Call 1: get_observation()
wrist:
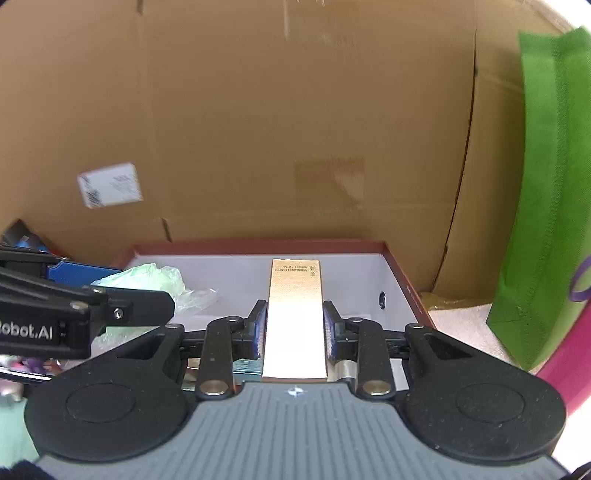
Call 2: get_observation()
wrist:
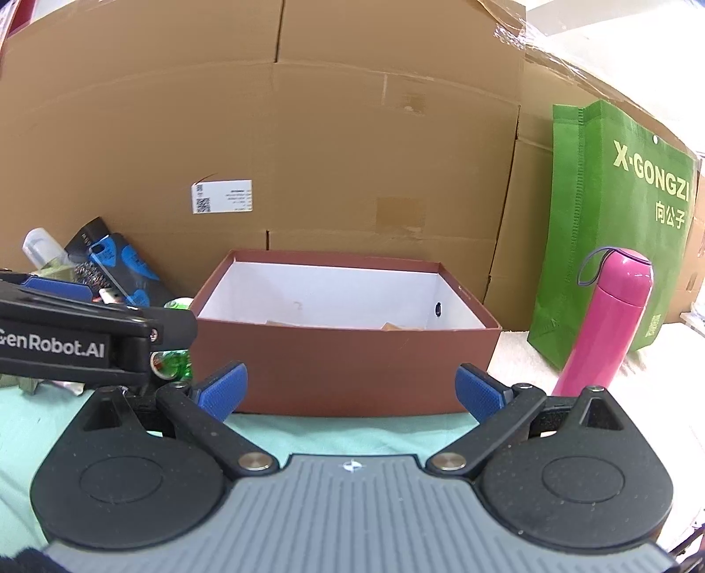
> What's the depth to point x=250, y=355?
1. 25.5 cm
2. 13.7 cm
1
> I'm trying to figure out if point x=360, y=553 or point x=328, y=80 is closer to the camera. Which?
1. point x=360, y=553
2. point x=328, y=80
1
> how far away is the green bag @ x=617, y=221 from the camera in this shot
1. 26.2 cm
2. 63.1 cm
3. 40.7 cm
1
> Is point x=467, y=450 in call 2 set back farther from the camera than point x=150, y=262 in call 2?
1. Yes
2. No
2
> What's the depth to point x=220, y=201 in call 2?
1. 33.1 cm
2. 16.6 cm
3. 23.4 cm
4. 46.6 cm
1
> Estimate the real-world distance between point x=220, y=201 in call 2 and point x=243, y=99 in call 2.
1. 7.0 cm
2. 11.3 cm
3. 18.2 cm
2
